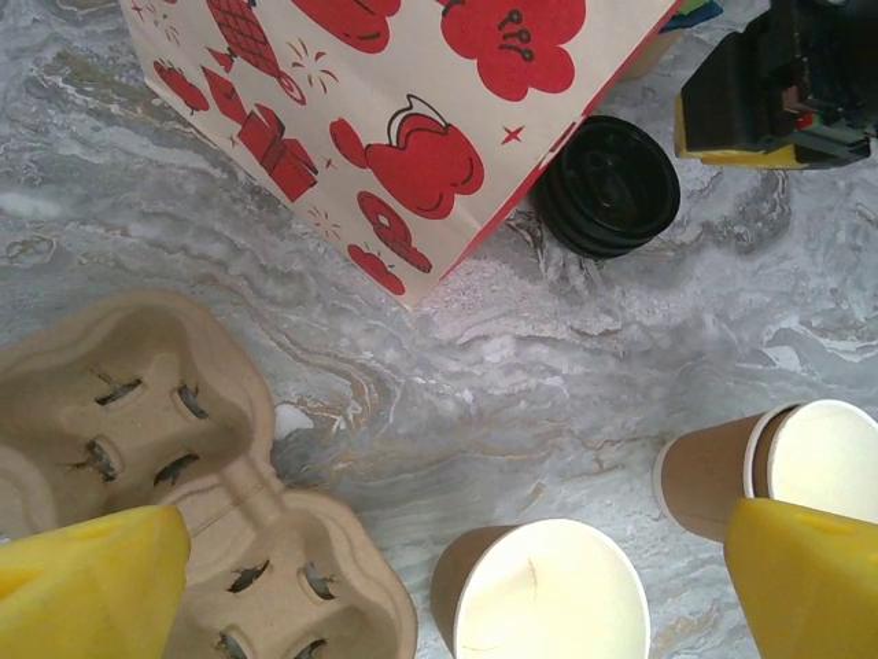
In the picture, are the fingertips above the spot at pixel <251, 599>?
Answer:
yes
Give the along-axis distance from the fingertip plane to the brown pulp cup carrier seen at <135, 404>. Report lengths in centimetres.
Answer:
15.1 cm
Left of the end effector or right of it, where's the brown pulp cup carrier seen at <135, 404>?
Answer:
left
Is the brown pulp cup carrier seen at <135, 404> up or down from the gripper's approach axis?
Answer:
down
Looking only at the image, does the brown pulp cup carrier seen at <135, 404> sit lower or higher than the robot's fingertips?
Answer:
higher
